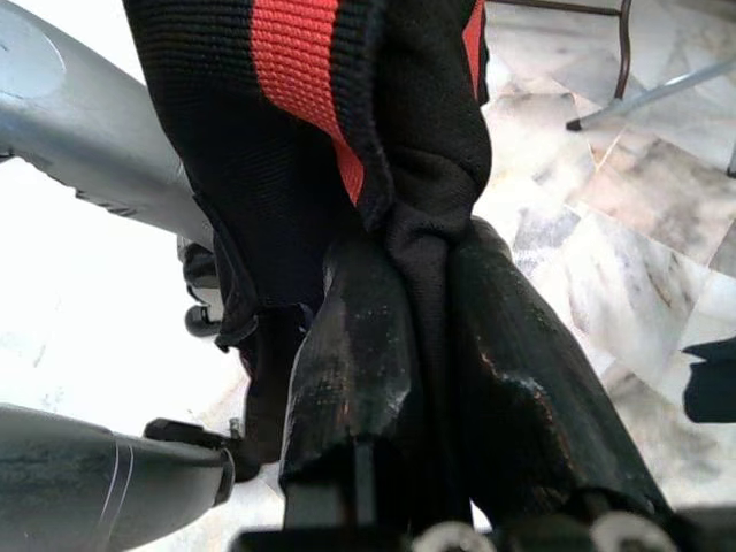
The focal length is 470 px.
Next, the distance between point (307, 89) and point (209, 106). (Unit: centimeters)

About 2.4cm

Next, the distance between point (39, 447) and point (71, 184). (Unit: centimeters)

About 15.6cm

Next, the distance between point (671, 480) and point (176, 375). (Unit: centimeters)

About 91.2cm

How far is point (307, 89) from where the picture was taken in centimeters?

About 6.5cm

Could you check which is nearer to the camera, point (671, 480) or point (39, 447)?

Point (39, 447)

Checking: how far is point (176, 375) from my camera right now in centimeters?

About 79.3cm

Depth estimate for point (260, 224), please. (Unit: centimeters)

About 10.2cm

